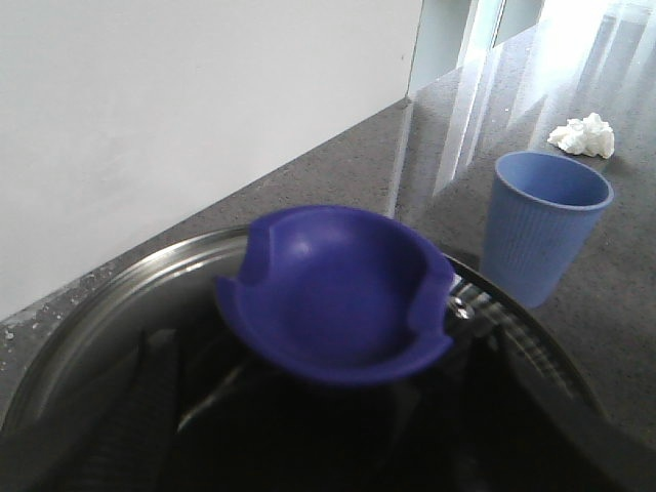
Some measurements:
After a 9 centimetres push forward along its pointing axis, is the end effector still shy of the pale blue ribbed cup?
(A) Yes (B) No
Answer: (A) Yes
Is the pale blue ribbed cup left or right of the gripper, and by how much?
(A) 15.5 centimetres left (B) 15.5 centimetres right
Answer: (B) 15.5 centimetres right
